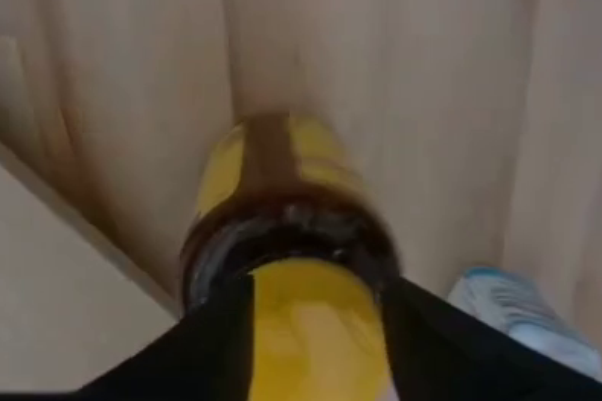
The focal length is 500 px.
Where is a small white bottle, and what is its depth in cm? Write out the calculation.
Position in the image: (493, 295)
Endpoints: (461, 276), (598, 352)
Size in the image = √((598 − 461)² + (352 − 276)²) = 157 px
Actual size ≈ 7.4 cm
Distance = focal length × actual size / size in the image = 500 × 7.4 / 157 = 23.6 cm
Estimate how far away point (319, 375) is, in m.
0.119
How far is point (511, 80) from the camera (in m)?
0.232
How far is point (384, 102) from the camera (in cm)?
23.4
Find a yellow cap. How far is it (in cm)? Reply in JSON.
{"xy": [319, 343], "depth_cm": 11.8}
